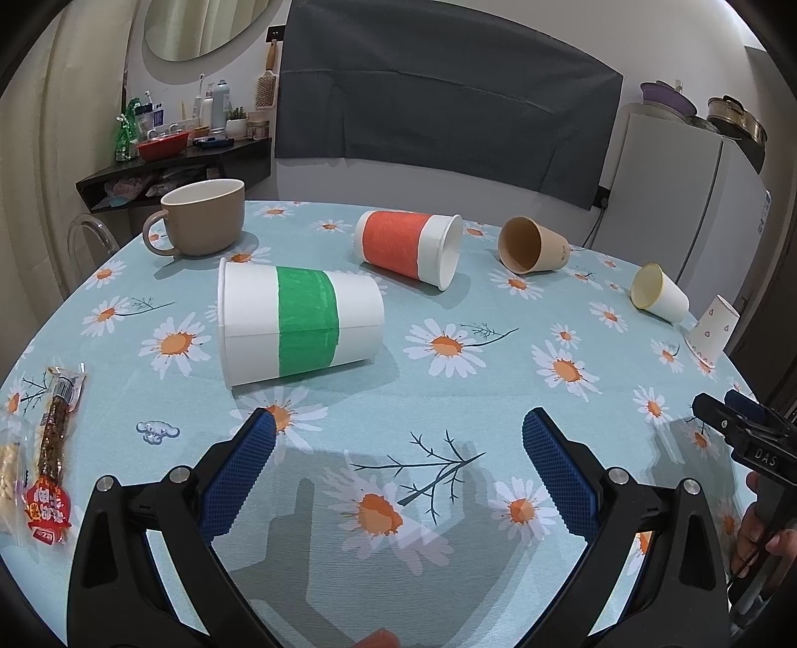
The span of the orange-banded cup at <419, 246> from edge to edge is 5.8 cm.
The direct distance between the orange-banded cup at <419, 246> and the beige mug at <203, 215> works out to 21.2 cm.
